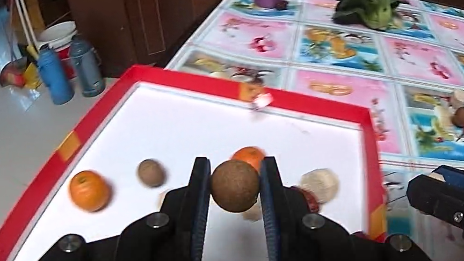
Prompt: Taking horizontal pixel position as a number rising toward the right, does the round brown fruit at (235, 186) score higher than the green leafy vegetable at (369, 6)?
Response: no

Prompt: Sliding a ruler held flat across the picture from its bottom edge upward, which of the round brown fruit at (235, 186) or the green leafy vegetable at (369, 6) does the ruler reach first?
Response: the round brown fruit

Prompt: Viewing this image upside down (turned, not mirrored), which side of the green leafy vegetable at (369, 6) is the round brown fruit at (235, 186) on, right or left?
Response: right

Prompt: With +z pointing forward from the camera, does the round brown fruit at (235, 186) have the lesser z coordinate compared with the green leafy vegetable at (369, 6)?
Response: yes

Prompt: With y measured upward from the image's bottom edge, which of the round brown fruit at (235, 186) or the green leafy vegetable at (369, 6) comes first when sorting by y descending?
Response: the green leafy vegetable

